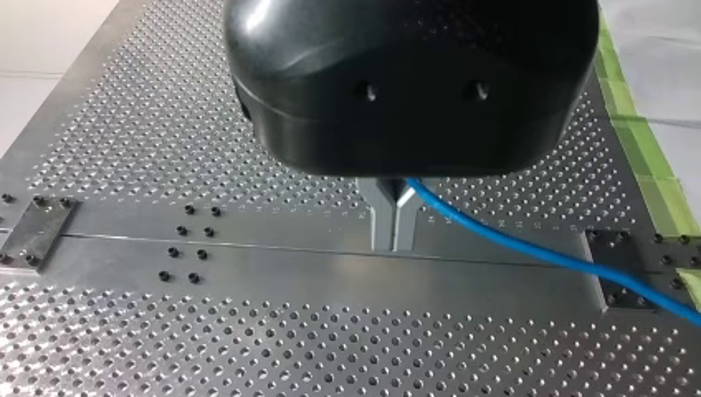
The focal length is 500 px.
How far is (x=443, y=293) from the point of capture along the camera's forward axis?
0.512m

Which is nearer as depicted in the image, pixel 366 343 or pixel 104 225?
pixel 366 343

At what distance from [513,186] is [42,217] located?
54.3 cm

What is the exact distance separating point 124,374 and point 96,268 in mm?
129

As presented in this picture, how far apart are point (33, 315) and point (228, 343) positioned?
19.4 centimetres

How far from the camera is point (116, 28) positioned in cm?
82.4

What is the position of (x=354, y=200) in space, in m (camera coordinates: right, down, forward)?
(-0.002, -0.016, 0.591)

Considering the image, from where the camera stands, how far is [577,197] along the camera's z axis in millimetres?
603

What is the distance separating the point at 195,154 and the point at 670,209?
577 millimetres

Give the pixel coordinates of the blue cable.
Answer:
(529, 247)

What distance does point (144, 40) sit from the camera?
0.804 meters

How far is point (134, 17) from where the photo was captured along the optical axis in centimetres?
84.8

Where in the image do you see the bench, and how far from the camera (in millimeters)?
[166,348], 466 millimeters

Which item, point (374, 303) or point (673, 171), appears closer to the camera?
point (374, 303)

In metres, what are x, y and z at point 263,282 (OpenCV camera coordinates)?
(-0.095, 0.070, 0.516)

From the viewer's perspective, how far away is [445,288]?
1.691ft

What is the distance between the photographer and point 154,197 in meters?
0.588

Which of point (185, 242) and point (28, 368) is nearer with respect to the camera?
point (28, 368)

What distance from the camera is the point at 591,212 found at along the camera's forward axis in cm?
58.7
